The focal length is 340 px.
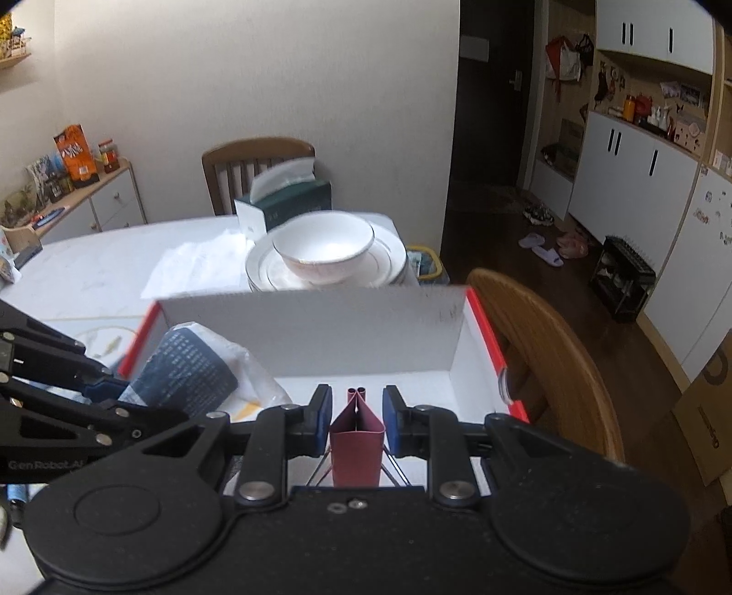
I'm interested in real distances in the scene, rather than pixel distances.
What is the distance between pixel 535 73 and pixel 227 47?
2.50m

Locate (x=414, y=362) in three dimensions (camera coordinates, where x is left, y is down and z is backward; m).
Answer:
(-0.056, 0.049, -0.333)

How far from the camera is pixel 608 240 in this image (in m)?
1.51

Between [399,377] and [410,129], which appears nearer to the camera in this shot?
[399,377]

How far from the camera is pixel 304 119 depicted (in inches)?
42.33

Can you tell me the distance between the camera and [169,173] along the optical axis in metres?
1.16

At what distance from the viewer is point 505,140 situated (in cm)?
251.6

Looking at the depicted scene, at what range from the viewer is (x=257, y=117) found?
105.9cm

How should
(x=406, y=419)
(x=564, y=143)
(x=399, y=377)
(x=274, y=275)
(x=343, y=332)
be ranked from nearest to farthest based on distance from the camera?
(x=406, y=419) < (x=343, y=332) < (x=399, y=377) < (x=274, y=275) < (x=564, y=143)

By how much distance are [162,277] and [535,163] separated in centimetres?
299.8

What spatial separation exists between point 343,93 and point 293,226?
0.90 m

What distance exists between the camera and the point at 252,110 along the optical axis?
1.04 m

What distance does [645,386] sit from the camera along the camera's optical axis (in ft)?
3.80

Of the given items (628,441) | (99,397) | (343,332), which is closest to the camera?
(99,397)

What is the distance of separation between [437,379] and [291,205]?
0.35 meters

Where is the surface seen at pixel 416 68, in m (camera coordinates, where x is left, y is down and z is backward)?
(-0.204, -0.852, -0.954)

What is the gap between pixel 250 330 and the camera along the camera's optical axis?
29.8cm

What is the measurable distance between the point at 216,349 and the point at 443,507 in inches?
6.45

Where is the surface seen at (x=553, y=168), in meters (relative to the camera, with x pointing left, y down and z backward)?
(-1.560, -1.155, -2.219)

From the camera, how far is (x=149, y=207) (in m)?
1.25

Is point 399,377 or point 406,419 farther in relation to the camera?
point 399,377

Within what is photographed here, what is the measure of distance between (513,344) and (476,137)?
2.69 metres

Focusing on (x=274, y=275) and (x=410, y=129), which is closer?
(x=274, y=275)
